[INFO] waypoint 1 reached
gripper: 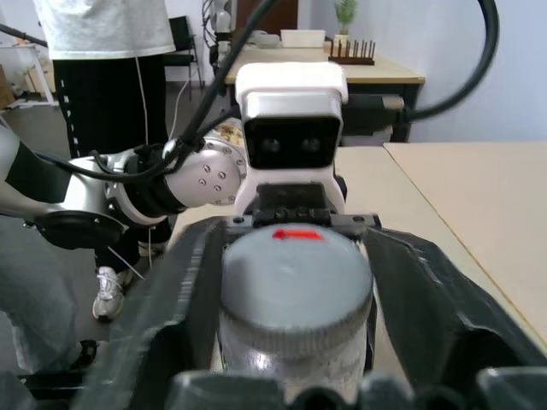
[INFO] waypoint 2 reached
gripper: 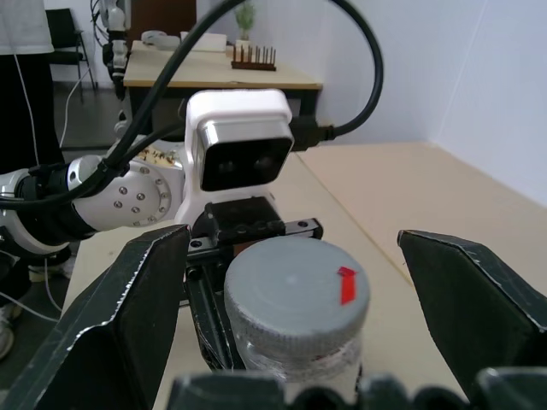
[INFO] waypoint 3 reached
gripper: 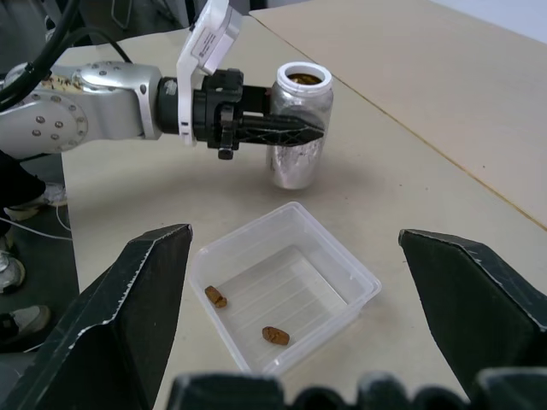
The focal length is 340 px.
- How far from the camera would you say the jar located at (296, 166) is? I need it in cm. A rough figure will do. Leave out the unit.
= 31
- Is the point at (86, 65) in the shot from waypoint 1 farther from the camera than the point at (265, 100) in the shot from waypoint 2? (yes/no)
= Yes
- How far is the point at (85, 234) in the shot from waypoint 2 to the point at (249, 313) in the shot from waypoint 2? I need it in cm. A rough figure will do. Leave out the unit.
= 21
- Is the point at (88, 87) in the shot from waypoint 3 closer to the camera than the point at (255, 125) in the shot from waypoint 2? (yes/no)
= No
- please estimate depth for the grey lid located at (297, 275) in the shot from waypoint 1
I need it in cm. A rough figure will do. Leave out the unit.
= 10
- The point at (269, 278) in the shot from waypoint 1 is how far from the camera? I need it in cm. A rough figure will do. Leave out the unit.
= 10
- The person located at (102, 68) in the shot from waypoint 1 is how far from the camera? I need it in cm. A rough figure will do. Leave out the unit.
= 91
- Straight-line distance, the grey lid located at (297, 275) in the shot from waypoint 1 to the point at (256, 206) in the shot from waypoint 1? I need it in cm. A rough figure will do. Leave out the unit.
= 7
